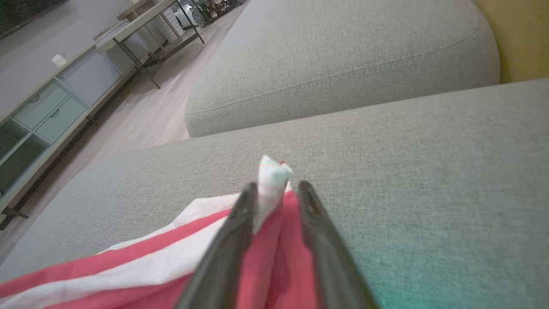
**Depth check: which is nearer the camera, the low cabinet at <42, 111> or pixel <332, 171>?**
It looks like pixel <332, 171> is nearer.

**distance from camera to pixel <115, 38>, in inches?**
It's roughly 58.9 in from the lens.

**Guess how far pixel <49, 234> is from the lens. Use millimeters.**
Looks like 292 mm.

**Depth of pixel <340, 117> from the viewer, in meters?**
Looks like 0.202 m.

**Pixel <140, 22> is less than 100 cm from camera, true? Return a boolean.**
False

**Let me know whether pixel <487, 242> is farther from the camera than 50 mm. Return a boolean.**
True

